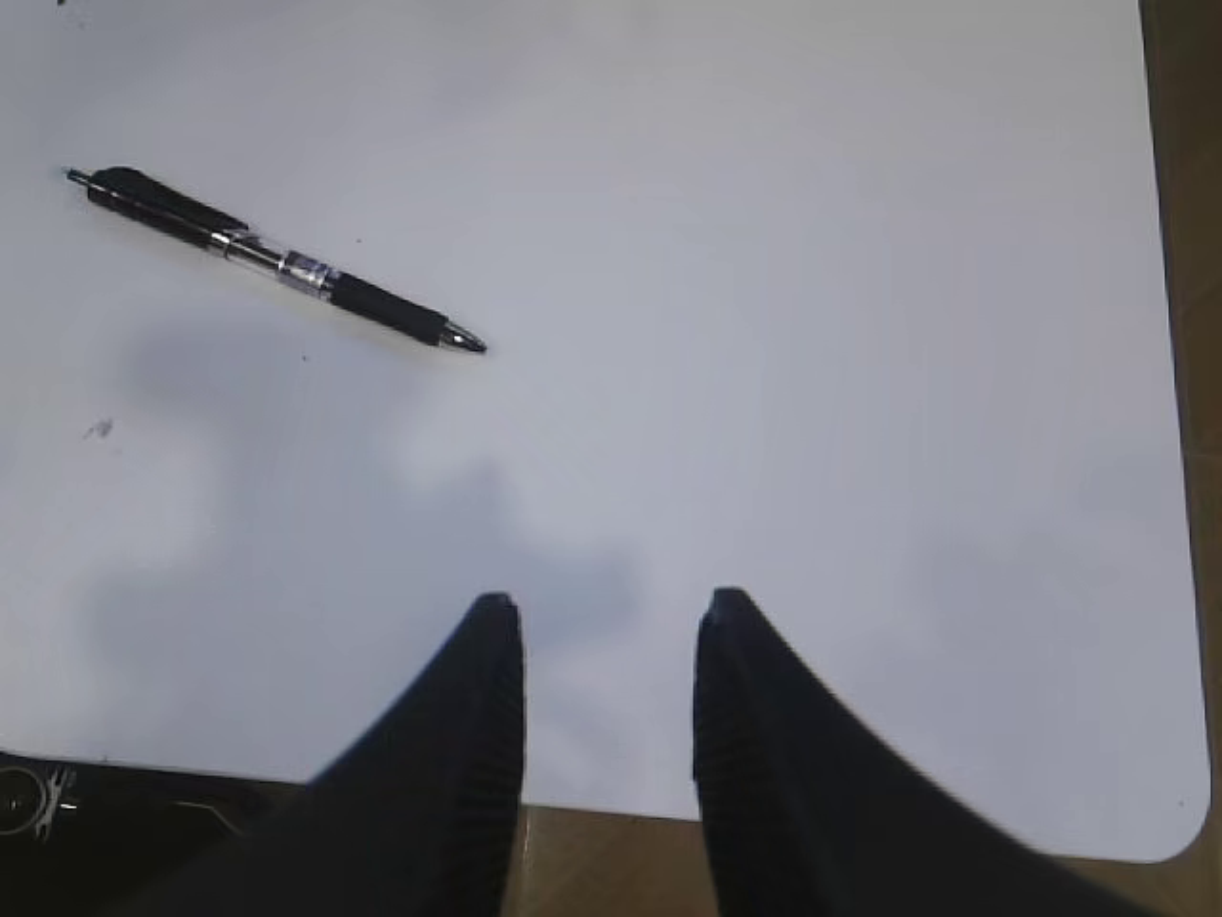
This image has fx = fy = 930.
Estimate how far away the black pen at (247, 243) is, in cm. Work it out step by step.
Actual span ~ 14.8 cm
Endpoints: (73, 168), (483, 344)
Span in the image = sqrt((483 - 73)**2 + (344 - 168)**2) = 446 px
Distance from the camera = focal length * actual span / span in the image = 930 * 14.8 / 446 = 30.9 cm
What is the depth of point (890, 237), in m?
0.37
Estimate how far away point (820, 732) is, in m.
0.08
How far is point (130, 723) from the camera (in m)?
0.28
